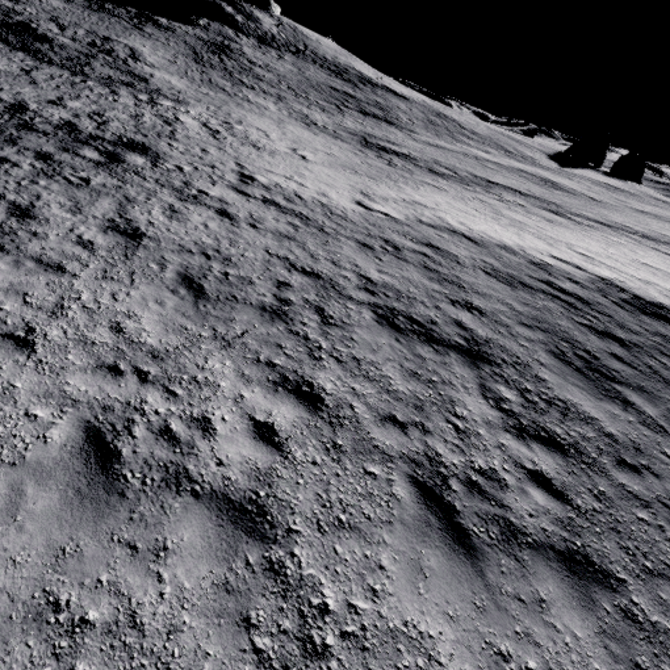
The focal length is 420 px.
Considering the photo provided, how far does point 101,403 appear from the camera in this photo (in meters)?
5.22

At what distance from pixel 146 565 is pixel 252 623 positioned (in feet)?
3.64

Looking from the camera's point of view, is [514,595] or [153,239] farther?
[153,239]

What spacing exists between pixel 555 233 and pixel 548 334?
13.3 m

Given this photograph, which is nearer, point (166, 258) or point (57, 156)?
point (166, 258)

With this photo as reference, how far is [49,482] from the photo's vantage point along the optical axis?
4.27m

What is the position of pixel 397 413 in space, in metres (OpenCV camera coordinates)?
(0.96, 1.20, 6.67)

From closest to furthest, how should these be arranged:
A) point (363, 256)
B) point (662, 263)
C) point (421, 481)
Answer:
1. point (421, 481)
2. point (363, 256)
3. point (662, 263)

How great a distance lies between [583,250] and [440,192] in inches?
311

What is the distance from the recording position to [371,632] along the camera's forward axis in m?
4.13

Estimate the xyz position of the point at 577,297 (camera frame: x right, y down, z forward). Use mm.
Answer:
(7555, -1214, 13335)

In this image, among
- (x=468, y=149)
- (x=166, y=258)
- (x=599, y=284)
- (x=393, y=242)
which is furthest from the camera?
(x=468, y=149)

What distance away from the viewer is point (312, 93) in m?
43.0

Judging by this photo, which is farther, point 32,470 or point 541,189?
point 541,189

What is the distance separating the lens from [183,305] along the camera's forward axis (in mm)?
7466

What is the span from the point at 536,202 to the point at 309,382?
28.5 meters

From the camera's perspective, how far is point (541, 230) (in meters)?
21.1

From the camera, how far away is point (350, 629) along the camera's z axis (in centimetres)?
410

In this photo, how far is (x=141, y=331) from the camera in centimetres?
655

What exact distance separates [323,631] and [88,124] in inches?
774

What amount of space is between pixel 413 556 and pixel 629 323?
1129cm

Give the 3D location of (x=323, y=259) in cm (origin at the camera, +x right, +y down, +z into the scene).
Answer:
(-30, -197, 1070)

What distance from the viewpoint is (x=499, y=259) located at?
14.7 metres
